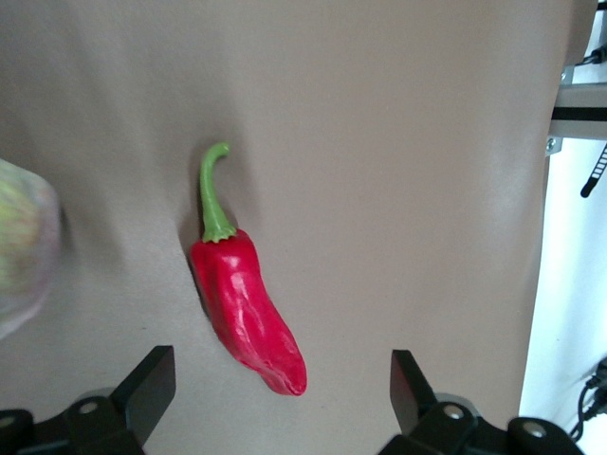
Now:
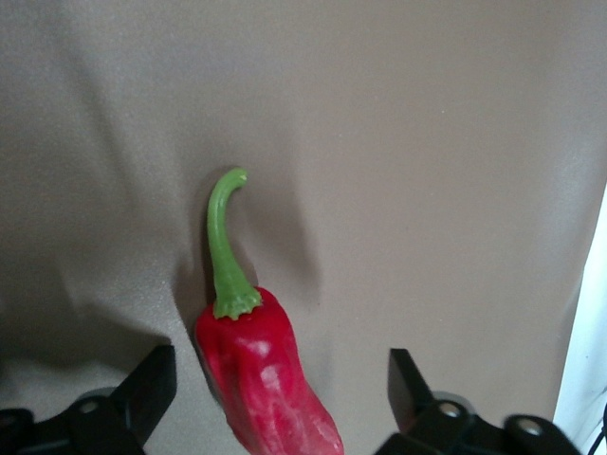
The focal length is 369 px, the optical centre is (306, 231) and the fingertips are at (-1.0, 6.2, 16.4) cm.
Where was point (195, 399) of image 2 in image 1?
[191, 312]
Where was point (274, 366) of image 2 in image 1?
[241, 274]
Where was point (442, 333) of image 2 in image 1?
[398, 290]
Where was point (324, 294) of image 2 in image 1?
[291, 244]
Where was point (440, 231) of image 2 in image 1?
[391, 204]
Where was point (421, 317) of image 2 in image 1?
[377, 273]
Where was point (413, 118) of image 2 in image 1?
[361, 113]
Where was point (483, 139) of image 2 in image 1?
[425, 131]
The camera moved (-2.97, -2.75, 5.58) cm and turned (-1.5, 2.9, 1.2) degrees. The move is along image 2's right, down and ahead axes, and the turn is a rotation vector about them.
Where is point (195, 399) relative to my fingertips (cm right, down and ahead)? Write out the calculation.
Same point in image 1: (191, 312)
Lens distortion: small
Corrected for the turn = (191, 312) rotated by (1.5, -2.9, -1.2) degrees = (173, 306)
Shift in y = 306 - 399 = -93 px
Pixels from centre = 306 - 231 = 75 px
Depth = (focal length * move down - pixels from centre * move ahead) / shift = (369 * (-2.75) - 75 * 5.58) / (-93) = (-1014.75 - 418.5) / (-93) = -1433.25 / (-93) = 15.4 cm
Right of the camera = (x - centre x) * depth / focal length = (195 - 306) * 15.4 / 369 = -4.6 cm
Down from the camera = (y - centre y) * depth / focal length = (399 - 231) * 15.4 / 369 = 7.0 cm
Offset = (right, down, depth) - fingertips = (-4.6, 7.0, 15.4) - (-1.0, 6.2, 16.4) = (-3.6, 0.8, -1.0) cm
Would closing now pinch that exact spot? maybe
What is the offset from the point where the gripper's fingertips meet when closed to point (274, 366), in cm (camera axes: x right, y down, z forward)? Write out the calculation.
Same point in image 1: (241, 274)
Lens distortion: small
Corrected for the turn = (241, 274) rotated by (1.5, -2.9, -1.2) degrees = (223, 266)
Shift in y = 266 - 366 = -100 px
Pixels from centre = 266 - 231 = 35 px
Depth = (focal length * move down - pixels from centre * move ahead) / shift = (369 * (-2.75) - 35 * 5.58) / (-100) = (-1014.75 - 195.3) / (-100) = -1210.05 / (-100) = 12.1 cm
Right of the camera = (x - centre x) * depth / focal length = (274 - 306) * 12.1 / 369 = -1.0 cm
Down from the camera = (y - centre y) * depth / focal length = (366 - 231) * 12.1 / 369 = 4.4 cm
Offset = (right, down, depth) - fingertips = (-1.0, 4.4, 12.1) - (-1.0, 6.2, 16.4) = (0.0, -1.8, -4.3) cm
Would closing now pinch that exact spot? no
